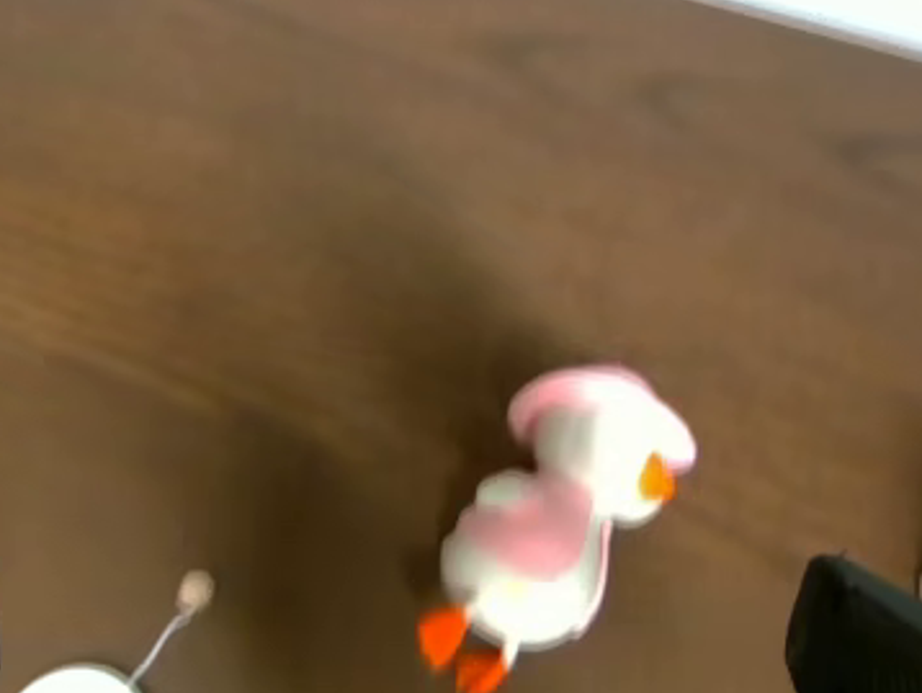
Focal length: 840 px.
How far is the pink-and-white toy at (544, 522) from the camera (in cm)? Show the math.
Actual size ~ 12.2 cm
Edges: (454, 664), (637, 377)
Size in the image = sqrt((637 - 454)**2 + (664 - 377)**2) = 340 px
Depth = focal length * actual size / size in the image = 840 * 12.2 / 340 = 30.1 cm
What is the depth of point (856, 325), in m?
0.396
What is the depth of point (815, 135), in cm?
46.1
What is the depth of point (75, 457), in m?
0.322
